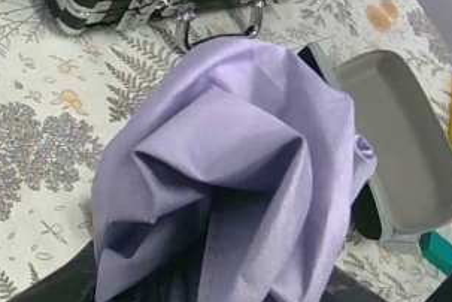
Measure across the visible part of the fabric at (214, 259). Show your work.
True size ≈ 3.4 cm
Edges: (95, 221), (320, 294)
Size in pixels = √((320 - 95)² + (294 - 221)²) = 237 px
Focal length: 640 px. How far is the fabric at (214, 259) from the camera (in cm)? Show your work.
Distance from the camera = focal length × true size / size in pixels = 640 × 3.4 / 237 = 9.2 cm
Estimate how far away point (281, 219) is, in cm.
8.6
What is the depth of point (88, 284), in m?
0.097
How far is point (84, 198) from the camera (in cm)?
43.2
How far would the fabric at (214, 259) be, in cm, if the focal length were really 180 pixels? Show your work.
Distance from the camera = focal length × true size / size in pixels = 180 × 3.4 / 237 = 2.6 cm
